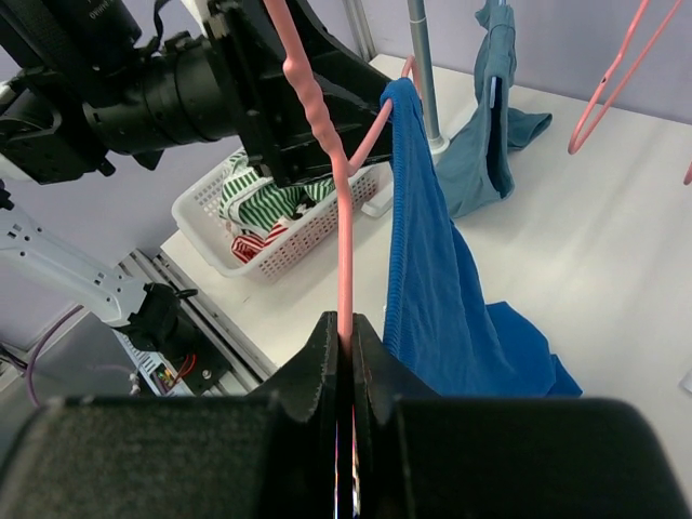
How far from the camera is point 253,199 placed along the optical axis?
2.130 ft

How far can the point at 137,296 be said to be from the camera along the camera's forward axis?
58.5cm

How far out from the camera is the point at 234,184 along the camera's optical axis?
2.198ft

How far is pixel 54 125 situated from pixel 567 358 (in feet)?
1.84

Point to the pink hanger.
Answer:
[344, 249]

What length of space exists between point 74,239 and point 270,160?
0.74 meters

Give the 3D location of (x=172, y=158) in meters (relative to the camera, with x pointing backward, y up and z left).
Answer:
(-0.865, 0.217, 0.365)

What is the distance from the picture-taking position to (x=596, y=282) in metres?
0.56

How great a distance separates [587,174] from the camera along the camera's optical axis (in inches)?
26.17

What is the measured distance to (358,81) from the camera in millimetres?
276

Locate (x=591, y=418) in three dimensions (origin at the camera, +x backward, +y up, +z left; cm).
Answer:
(-3.2, -1.2, -1.9)

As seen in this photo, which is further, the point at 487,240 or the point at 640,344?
the point at 487,240

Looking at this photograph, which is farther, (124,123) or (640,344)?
(640,344)

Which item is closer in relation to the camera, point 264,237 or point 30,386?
point 264,237

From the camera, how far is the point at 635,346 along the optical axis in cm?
50.6

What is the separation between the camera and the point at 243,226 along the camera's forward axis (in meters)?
0.65

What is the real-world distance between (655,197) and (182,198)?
0.77m

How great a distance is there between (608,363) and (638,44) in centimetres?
48.7
